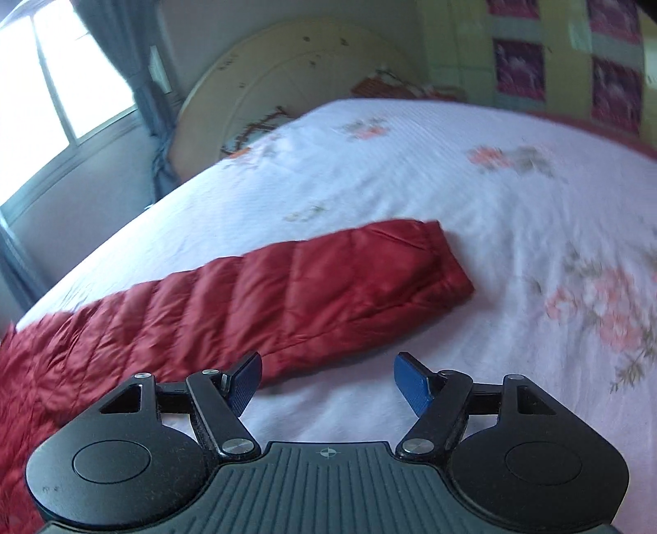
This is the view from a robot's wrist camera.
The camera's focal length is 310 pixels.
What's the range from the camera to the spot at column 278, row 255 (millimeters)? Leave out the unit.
287

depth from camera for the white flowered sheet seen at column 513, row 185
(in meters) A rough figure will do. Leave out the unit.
0.29

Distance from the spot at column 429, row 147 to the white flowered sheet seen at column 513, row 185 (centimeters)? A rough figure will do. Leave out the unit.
16

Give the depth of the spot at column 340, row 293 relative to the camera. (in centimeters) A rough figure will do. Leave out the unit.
23

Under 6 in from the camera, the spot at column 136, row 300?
no

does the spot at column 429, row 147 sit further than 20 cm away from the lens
yes

